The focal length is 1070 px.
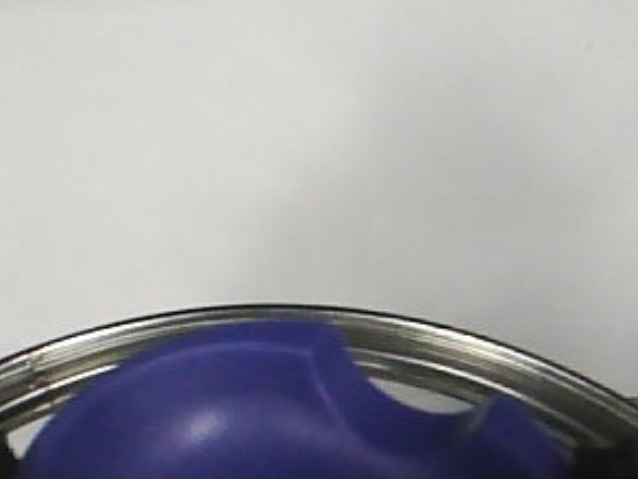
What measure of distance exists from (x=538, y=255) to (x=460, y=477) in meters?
0.368

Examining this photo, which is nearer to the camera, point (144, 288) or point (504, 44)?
point (504, 44)

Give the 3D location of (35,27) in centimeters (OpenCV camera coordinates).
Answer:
(-10.1, -7.6, 38.1)

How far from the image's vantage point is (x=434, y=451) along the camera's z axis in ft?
0.393

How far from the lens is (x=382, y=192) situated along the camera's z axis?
44.6 centimetres

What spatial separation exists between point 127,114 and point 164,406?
30.0 centimetres

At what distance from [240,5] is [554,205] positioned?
16.5 cm

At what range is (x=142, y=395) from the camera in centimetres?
11.9

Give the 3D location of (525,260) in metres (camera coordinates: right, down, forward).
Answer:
(0.091, 0.009, 0.476)

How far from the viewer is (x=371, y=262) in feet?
1.528

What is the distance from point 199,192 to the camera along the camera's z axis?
433 mm

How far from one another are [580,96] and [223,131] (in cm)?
14.4

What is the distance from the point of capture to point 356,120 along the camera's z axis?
424mm

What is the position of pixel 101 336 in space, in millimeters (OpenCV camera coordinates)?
(-38, 17, 188)

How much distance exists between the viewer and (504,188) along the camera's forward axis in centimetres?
45.3

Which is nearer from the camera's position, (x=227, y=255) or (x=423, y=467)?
(x=423, y=467)

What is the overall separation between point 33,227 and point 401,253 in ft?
0.508

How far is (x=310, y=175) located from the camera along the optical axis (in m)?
0.435

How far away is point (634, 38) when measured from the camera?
0.421 m

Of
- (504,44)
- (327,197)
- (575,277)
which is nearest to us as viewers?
(504,44)

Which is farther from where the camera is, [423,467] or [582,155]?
[582,155]

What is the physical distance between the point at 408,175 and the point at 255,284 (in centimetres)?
8.2

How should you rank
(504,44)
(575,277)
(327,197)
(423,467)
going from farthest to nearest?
1. (575,277)
2. (327,197)
3. (504,44)
4. (423,467)
